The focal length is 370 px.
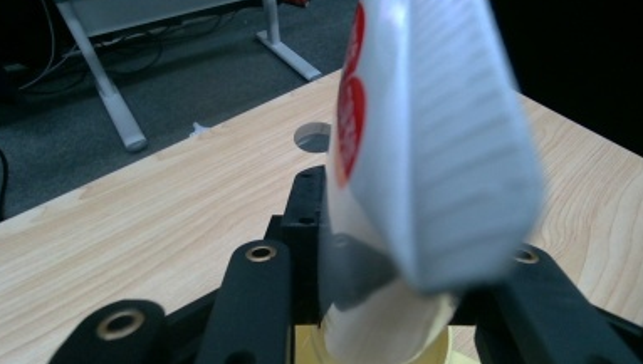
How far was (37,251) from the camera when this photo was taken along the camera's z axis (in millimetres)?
304

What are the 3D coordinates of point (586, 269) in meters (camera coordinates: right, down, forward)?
(0.218, 0.072, 0.291)

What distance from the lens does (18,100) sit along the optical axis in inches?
48.55

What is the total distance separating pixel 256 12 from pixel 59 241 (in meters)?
1.958

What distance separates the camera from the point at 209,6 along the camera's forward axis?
1.506 metres

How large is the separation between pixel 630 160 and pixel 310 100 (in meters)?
0.356

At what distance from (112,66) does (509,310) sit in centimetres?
192.5

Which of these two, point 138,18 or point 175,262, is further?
point 138,18

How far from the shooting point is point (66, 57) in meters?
1.582

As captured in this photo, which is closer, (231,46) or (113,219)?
(113,219)

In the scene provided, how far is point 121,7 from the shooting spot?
1338mm

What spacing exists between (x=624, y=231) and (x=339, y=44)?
166.5cm

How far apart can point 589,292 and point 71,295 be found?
1.311 ft

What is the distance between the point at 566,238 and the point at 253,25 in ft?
6.213

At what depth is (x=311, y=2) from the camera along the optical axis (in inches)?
83.10

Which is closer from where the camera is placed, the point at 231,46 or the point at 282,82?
the point at 282,82

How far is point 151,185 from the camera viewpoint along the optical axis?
1.153 ft

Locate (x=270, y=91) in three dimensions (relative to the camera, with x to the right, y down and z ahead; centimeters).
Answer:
(-20.8, -37.8, 152.0)

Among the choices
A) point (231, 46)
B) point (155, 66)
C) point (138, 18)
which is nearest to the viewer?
point (138, 18)

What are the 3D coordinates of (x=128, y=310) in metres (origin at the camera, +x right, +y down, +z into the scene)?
(-0.032, 0.022, 0.062)

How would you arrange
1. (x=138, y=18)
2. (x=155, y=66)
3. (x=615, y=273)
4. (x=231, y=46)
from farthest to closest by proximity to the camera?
1. (x=231, y=46)
2. (x=155, y=66)
3. (x=138, y=18)
4. (x=615, y=273)

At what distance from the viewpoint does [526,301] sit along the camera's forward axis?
6.1 cm

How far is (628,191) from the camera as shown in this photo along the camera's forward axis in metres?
0.344
